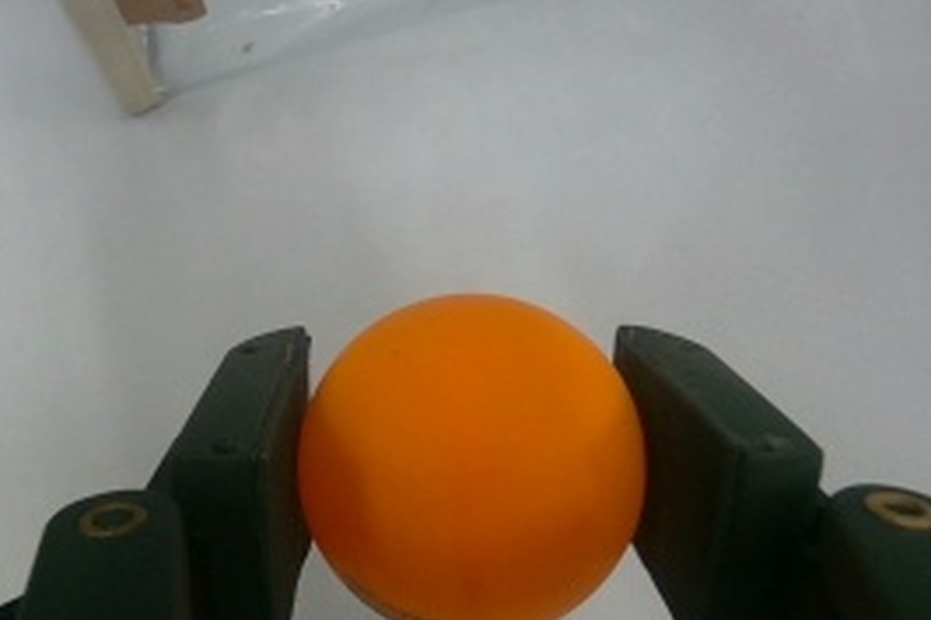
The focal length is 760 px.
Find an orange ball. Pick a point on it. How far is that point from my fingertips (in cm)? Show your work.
Where the fingertips would meet: pixel (468, 450), depth ≈ 11.2 cm
Orange ball: pixel (474, 457), depth ≈ 8.5 cm
Forward = object depth - fingertip depth = 8.5 - 11.2 = -2.7 cm
Right of the fingertips ≈ -0.2 cm
Down from the fingertips ≈ -0.1 cm
Straight-line distance = √(forward² + right² + down²) = √((-2.7)² + (-0.2)² + (-0.1)²) = 2.7 cm
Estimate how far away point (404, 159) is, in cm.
18.4
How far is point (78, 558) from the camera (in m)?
0.067
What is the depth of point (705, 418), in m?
0.081
